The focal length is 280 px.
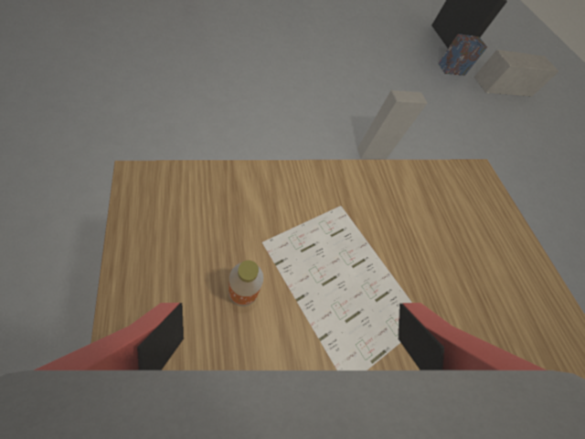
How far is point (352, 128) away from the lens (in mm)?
1994

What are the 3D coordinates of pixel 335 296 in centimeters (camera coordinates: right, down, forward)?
(8.4, 15.0, 55.1)

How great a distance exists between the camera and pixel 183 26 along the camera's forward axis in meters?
2.153

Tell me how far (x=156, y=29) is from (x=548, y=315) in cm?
266.0

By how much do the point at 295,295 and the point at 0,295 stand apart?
1267 mm

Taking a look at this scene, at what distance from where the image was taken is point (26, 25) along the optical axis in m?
1.817

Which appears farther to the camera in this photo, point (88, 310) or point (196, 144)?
point (196, 144)

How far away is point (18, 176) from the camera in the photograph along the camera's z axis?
52.39 inches

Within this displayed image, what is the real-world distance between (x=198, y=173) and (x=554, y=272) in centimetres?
88.7

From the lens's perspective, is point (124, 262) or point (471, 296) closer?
point (124, 262)

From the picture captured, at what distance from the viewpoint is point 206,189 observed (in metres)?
0.606

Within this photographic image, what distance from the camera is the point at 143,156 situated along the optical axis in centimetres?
152.4

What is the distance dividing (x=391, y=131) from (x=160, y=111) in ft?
4.551

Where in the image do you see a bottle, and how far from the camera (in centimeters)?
(245,283), 42.1 centimeters

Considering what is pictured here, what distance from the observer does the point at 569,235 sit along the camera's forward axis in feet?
6.325

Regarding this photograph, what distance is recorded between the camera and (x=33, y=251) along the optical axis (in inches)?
46.75

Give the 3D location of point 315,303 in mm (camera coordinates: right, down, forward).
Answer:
(44, 158, 536)

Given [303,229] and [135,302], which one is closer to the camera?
[135,302]
